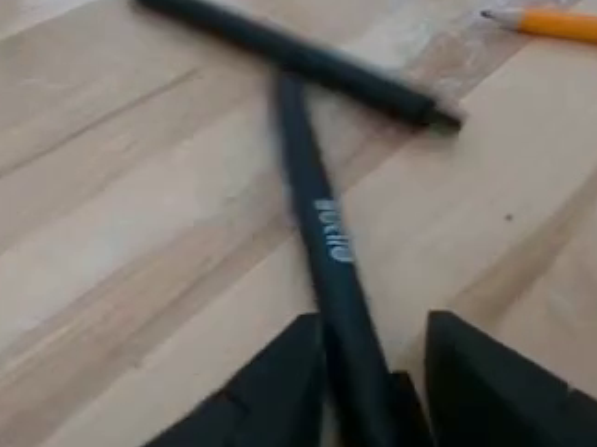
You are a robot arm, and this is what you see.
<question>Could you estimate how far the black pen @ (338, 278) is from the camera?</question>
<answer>About 0.109 metres</answer>
